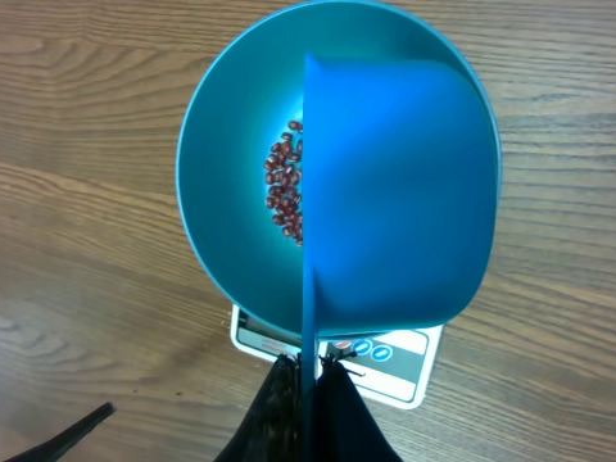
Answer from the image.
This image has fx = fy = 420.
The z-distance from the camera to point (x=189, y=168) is 23.4 cm.
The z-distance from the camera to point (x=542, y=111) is 25.5 cm.
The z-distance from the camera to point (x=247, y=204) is 26.9 cm.
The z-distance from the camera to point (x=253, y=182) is 27.4 cm.
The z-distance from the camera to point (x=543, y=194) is 26.0 cm.
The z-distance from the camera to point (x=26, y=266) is 42.0 cm.
